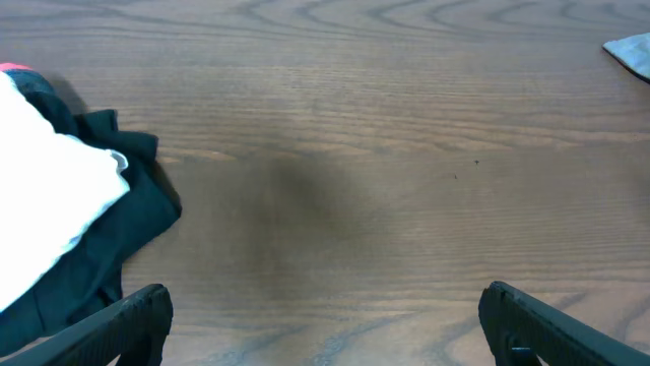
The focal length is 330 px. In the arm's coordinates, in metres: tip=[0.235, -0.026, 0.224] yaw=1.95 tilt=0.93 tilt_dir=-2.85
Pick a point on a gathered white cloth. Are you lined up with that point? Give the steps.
Gathered white cloth: pixel (64, 183)
Going straight down, the gripper lands at: (296, 333)
Offset right in the image ≈ -0.189 m
Offset up in the image ≈ 0.100 m
Image right, in the arm's axes = (cos(yaw), sin(yaw)) = (cos(1.95), sin(1.95)) = (-0.370, 0.929)
Image up, in the arm's axes = (-sin(yaw), cos(yaw)) = (-0.929, -0.370)
Move = offset right * image right + offset up * image up = -0.189 * (-0.370, 0.929) + 0.100 * (-0.929, -0.370) = (-0.023, -0.213) m
Target = tip + move = (0.235, -0.026) + (-0.023, -0.213) = (0.212, -0.239) m
Distance to move = sqrt((-0.023)^2 + (-0.213)^2) = 0.214 m
Lined up (within 0.02 m)? 0.214 >= 0.02, so no
